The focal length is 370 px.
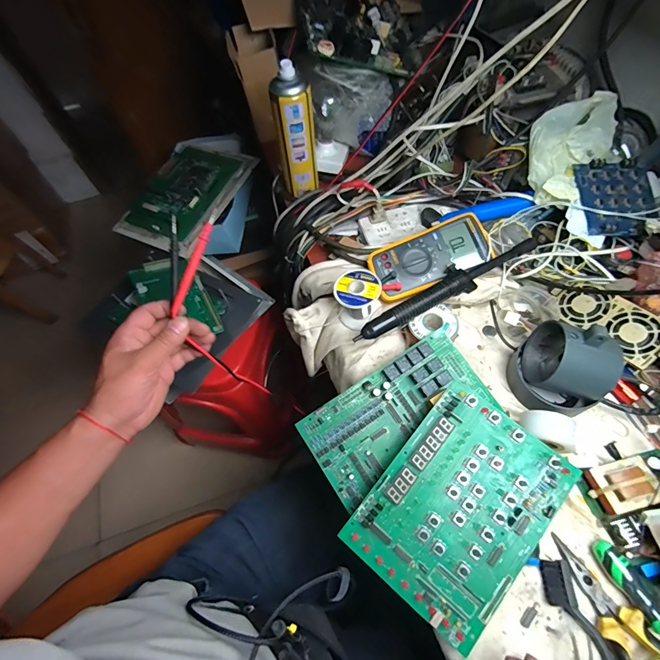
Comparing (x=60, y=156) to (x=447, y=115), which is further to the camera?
(x=60, y=156)

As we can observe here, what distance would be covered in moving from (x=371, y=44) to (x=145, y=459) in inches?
46.27

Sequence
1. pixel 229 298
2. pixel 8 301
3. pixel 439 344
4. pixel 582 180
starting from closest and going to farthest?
pixel 439 344
pixel 582 180
pixel 229 298
pixel 8 301

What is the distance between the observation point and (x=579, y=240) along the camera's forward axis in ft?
1.711

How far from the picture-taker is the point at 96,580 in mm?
594

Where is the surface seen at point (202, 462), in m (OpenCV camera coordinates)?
(-0.375, 0.389, 1.079)

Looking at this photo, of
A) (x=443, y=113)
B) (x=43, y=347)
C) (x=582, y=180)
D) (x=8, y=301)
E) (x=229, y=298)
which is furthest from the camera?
(x=43, y=347)

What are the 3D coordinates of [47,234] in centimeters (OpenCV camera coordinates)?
(-103.3, -35.1, 134.6)

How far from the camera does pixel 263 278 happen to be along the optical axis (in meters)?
0.998

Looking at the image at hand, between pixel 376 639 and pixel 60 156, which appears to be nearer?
pixel 376 639

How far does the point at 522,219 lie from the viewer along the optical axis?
59.3cm

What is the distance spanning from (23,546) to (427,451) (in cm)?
39.4

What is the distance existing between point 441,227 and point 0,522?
0.603 m

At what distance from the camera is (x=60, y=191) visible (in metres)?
1.556

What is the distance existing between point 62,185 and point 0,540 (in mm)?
1679

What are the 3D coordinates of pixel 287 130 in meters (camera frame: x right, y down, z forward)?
(-0.069, -0.320, 0.591)

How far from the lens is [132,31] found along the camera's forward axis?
2.974 feet

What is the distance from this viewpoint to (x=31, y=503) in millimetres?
331

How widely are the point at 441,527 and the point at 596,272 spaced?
0.396 m

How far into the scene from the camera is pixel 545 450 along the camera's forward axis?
39.9 centimetres

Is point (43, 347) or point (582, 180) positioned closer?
point (582, 180)

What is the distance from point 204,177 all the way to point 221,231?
0.131 m

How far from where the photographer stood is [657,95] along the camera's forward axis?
0.612m
